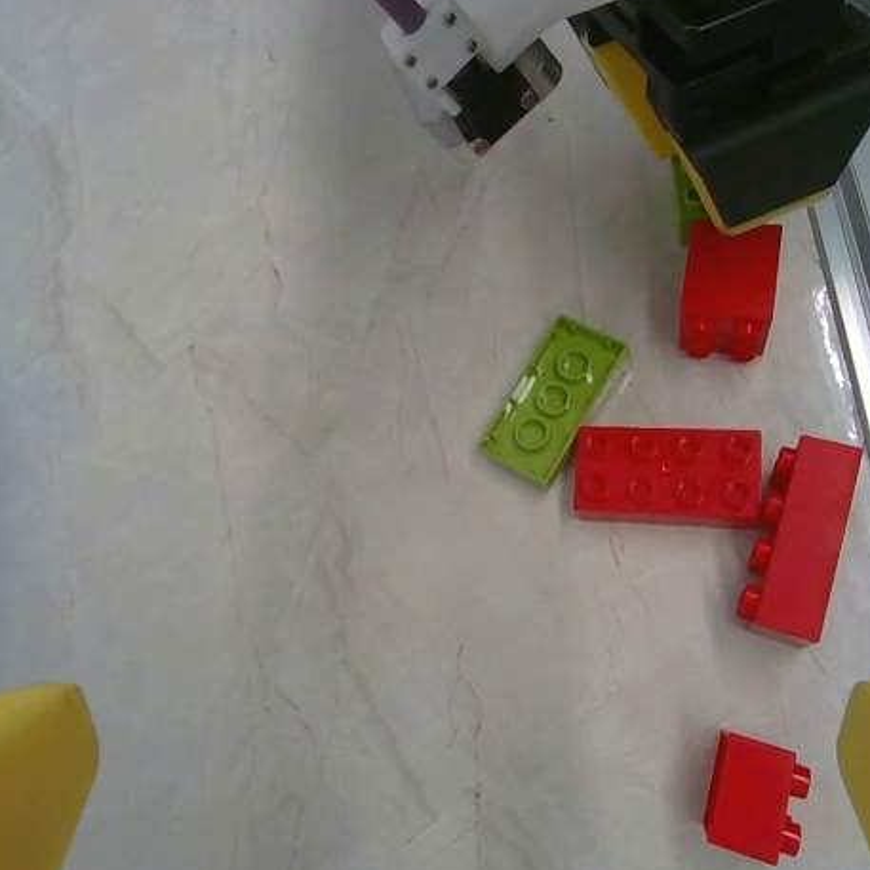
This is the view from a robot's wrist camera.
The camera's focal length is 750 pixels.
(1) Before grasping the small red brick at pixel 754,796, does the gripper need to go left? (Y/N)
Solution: N
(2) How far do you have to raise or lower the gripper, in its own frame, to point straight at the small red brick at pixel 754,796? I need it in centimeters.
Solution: 11.3 centimeters down
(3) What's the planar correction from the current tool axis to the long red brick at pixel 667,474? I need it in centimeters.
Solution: 7.2 centimeters to the right / 5.3 centimeters down
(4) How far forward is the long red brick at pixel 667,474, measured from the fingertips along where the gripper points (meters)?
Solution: 0.162 meters
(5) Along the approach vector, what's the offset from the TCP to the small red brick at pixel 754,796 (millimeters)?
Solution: 79 millimeters
